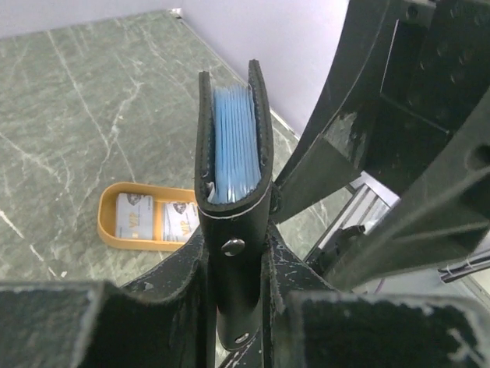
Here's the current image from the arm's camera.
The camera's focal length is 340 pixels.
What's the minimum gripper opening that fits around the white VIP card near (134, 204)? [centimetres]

5.7 cm.

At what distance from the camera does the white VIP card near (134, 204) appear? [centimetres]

55.6 cm.

